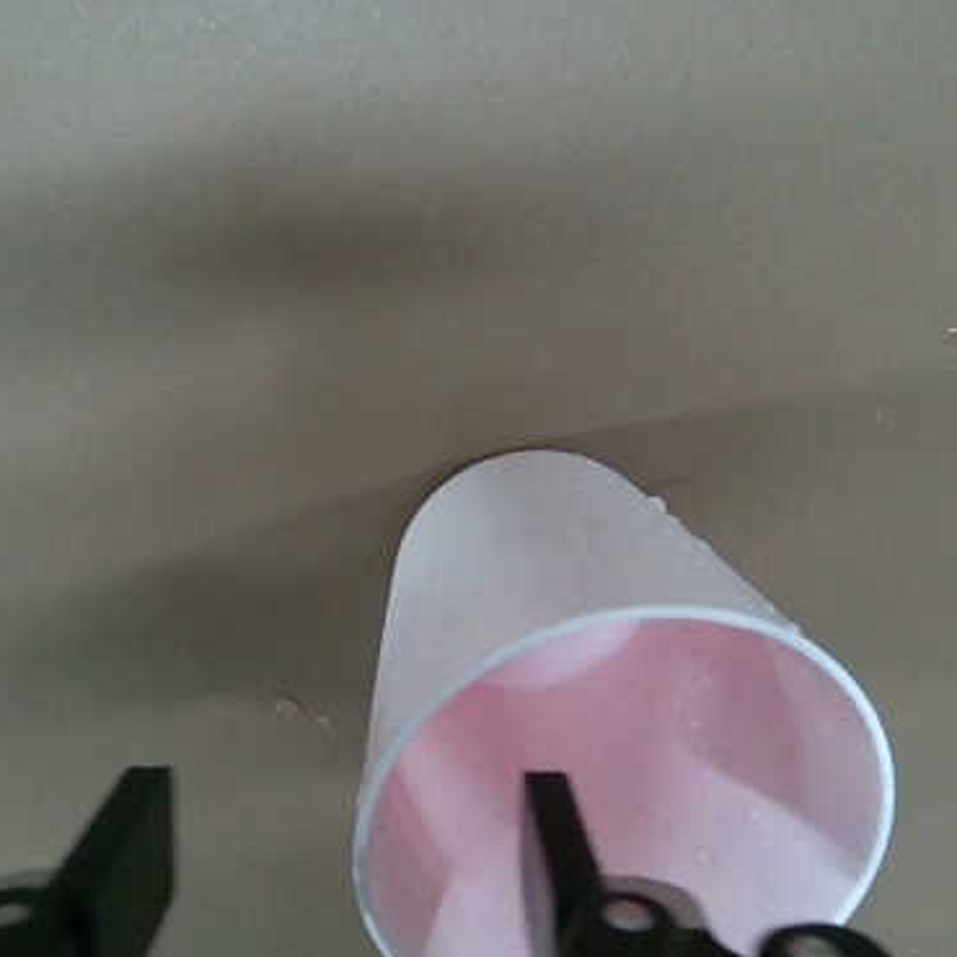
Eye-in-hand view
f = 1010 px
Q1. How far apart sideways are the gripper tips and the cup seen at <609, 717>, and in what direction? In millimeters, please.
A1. 51 mm right

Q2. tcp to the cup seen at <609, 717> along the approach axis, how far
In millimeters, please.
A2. 40 mm

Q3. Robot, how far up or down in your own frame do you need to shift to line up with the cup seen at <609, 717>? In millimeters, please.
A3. 3 mm up

